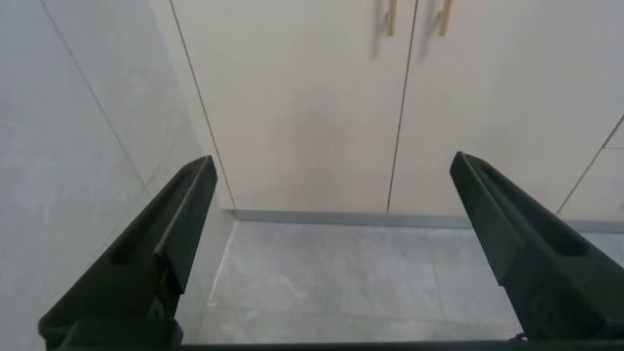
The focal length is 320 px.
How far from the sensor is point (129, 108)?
494 mm

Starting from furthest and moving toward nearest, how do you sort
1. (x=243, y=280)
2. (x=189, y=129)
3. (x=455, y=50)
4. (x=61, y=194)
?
1. (x=243, y=280)
2. (x=189, y=129)
3. (x=455, y=50)
4. (x=61, y=194)

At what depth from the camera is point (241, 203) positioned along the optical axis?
0.830 m

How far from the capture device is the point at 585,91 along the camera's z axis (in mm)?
583

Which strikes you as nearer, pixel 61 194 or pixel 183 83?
pixel 61 194

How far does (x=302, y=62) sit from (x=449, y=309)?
2.085 feet

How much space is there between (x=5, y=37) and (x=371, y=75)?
50.2 centimetres

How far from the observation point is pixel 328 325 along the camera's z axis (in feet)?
2.355

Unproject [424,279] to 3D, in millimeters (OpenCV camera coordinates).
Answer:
(283, 262, 794)

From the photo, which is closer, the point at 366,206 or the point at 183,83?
the point at 183,83

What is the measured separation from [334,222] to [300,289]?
0.228 m

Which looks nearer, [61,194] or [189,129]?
[61,194]

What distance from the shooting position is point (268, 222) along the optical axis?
0.952 meters

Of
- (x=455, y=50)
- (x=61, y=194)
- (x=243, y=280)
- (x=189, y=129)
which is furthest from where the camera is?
(x=243, y=280)

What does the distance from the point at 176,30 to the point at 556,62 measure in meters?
0.671

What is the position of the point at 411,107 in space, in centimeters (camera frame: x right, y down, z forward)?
(19.7, -13.4, 62.7)

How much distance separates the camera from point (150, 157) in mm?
547

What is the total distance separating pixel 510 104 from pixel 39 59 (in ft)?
2.409

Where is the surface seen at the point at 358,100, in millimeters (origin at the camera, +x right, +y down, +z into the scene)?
(90, -146, 625)

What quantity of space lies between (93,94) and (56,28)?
0.083 meters

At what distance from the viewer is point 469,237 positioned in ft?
2.918

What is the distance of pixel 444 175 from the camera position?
2.415 ft

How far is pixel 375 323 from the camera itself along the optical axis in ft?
2.352
